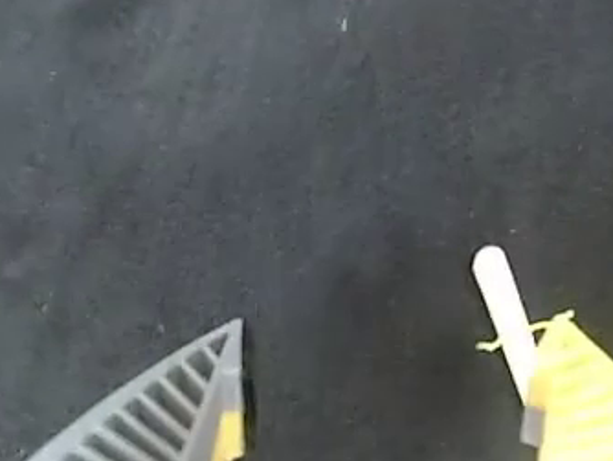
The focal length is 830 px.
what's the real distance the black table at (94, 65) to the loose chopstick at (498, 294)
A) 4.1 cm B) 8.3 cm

B)

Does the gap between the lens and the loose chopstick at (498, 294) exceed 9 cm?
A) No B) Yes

B)

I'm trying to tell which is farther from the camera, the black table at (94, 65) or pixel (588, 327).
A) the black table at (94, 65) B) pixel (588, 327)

B)

